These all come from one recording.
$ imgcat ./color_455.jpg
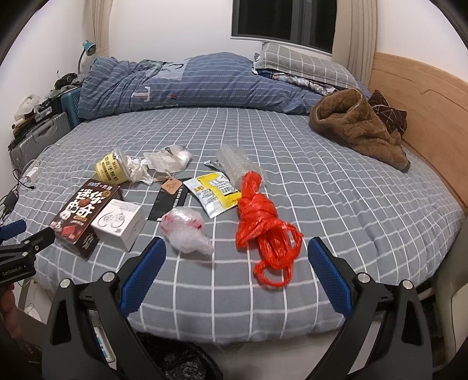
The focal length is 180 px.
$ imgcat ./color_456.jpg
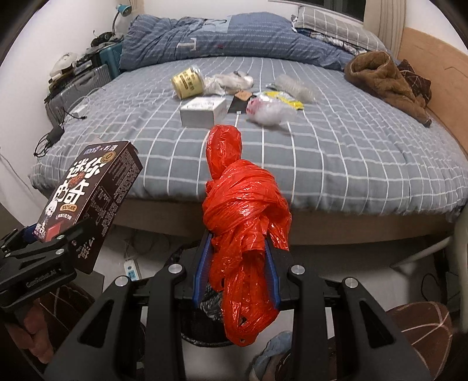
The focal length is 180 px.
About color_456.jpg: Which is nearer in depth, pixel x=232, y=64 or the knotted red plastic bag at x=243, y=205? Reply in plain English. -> The knotted red plastic bag at x=243, y=205, by the look of it.
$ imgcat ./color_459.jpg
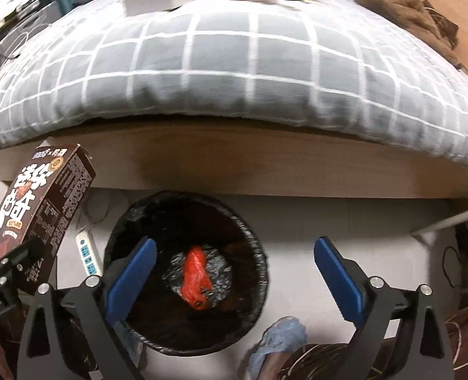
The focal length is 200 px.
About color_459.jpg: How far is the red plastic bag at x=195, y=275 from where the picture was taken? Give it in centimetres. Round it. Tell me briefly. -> About 40cm from the camera.
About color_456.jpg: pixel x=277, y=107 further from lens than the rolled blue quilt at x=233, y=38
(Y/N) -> N.
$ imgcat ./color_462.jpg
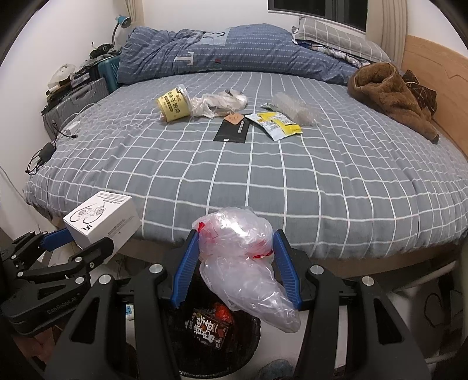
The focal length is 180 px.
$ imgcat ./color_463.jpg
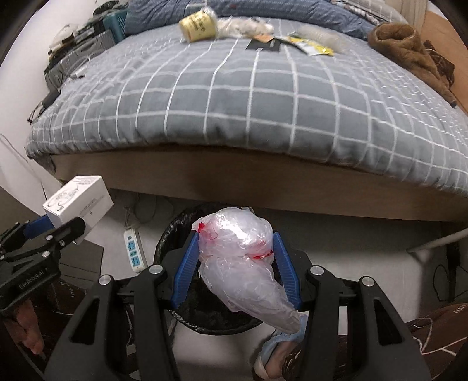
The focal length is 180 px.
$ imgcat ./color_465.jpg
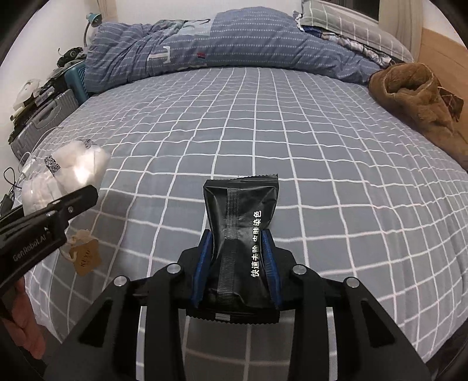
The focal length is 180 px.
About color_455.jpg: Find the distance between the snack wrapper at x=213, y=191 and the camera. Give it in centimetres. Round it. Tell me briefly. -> Estimated at 33cm.
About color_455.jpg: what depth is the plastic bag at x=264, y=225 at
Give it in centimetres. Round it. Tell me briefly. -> Somewhere near 24cm.
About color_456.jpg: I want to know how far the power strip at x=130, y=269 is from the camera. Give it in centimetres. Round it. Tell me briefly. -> Maybe 61cm.
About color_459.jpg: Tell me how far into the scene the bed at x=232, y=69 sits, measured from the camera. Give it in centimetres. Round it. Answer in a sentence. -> I'd estimate 13cm.
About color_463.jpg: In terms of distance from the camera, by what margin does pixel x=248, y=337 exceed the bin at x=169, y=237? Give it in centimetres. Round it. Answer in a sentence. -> It's 7cm deeper.
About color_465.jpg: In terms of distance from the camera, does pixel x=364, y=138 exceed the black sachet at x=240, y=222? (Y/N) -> Y.
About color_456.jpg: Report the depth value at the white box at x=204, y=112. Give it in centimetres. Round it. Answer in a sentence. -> It's roughly 30cm from the lens.
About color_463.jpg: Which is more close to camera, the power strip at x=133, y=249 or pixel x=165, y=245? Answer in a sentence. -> Pixel x=165, y=245 is nearer.
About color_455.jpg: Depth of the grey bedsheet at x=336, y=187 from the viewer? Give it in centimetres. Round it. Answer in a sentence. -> The depth is 39cm.
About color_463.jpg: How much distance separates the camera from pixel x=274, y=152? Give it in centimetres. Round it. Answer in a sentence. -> The depth is 21cm.
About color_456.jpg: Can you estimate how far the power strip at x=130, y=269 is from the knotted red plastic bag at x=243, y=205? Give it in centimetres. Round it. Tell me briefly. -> Around 75cm, point to point.
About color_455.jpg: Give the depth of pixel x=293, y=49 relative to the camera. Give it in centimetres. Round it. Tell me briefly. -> 98cm.
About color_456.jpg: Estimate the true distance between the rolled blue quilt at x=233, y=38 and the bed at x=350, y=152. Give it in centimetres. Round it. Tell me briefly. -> 92cm
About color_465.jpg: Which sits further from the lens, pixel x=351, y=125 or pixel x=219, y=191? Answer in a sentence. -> Pixel x=351, y=125, it's more distant.
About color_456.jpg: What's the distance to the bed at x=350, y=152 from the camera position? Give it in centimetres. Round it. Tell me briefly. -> 28cm.
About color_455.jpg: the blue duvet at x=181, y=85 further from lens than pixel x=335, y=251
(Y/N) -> Y.
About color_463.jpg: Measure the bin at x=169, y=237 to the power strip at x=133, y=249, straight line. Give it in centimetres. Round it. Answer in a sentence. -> It's about 34cm.
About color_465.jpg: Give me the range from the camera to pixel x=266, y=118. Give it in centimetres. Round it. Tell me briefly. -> Roughly 31cm from the viewpoint.
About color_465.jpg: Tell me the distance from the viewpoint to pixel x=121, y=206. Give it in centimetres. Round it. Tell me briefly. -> Approximately 19cm.
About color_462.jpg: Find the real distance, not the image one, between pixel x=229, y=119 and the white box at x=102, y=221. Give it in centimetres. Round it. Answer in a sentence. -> I get 33cm.
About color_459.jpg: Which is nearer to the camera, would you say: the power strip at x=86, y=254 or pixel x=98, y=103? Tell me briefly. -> Pixel x=98, y=103, it seems.
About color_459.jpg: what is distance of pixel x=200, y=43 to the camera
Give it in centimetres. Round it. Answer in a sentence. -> The depth is 12cm.
